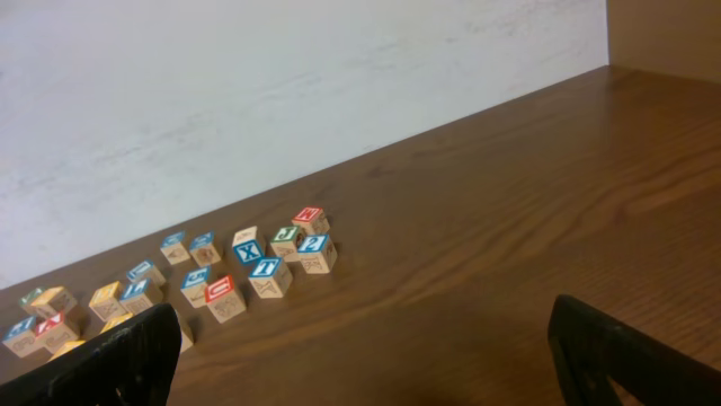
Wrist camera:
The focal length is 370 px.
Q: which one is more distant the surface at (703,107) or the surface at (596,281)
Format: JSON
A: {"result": "surface at (703,107)"}
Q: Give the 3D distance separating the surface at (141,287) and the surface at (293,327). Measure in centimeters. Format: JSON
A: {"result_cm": 20.9}
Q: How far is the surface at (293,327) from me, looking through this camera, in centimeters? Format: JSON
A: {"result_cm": 33.8}
